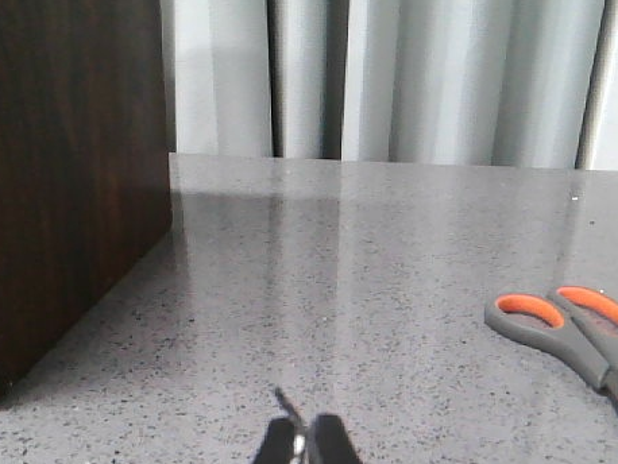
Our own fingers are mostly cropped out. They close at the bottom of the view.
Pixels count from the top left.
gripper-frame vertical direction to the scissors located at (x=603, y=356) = down
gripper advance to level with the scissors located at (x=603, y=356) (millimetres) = 188
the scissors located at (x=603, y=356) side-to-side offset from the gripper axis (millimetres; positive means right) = 144
